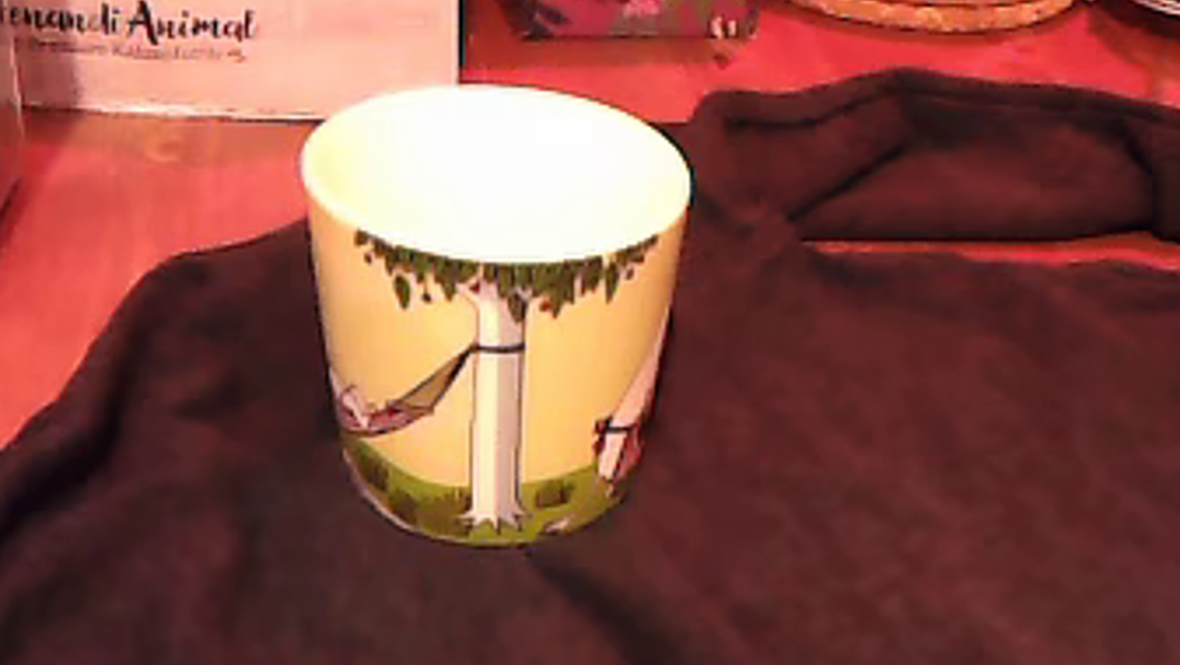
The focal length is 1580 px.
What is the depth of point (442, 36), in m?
0.514
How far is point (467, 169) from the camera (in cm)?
37.6
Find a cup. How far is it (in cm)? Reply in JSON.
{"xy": [530, 397], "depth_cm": 33.5}
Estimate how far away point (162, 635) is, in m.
0.314
